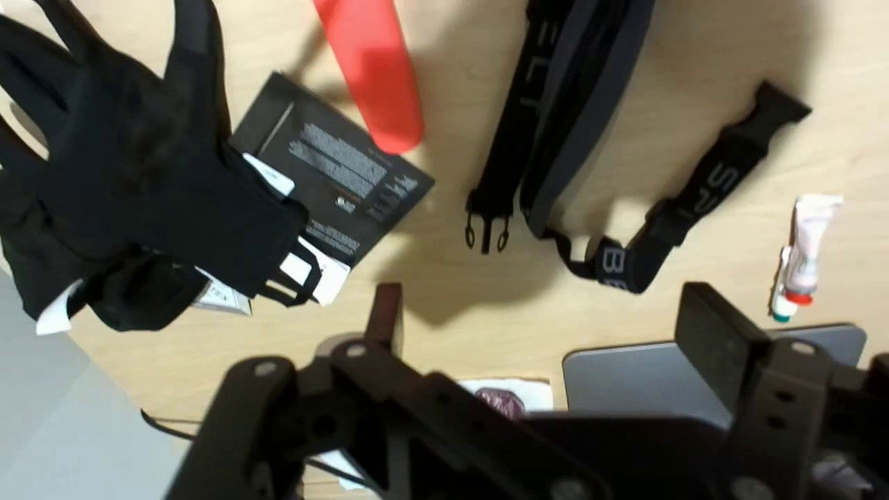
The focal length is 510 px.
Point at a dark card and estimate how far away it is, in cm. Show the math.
Position in the image: (340, 167)
Endpoints: (242, 119), (393, 227)
Size in pixels = sqrt((393 - 242)^2 + (227 - 119)^2) = 186 px
Real size ≈ 12.6 cm
Distance = focal length * real size / size in pixels = 510 * 12.6 / 186 = 34.5 cm
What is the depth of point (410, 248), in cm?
39.7
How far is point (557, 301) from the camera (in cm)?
42.4
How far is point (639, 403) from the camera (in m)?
0.494
